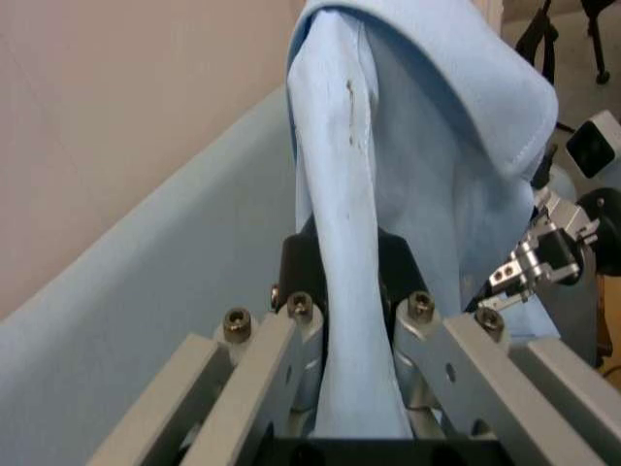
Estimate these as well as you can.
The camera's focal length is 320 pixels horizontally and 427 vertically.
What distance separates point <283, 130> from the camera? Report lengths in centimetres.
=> 77.8 centimetres
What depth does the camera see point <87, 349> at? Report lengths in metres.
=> 0.492 metres
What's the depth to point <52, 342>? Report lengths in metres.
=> 0.459 metres
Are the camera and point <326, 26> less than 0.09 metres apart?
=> No
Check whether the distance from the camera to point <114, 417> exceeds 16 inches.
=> Yes
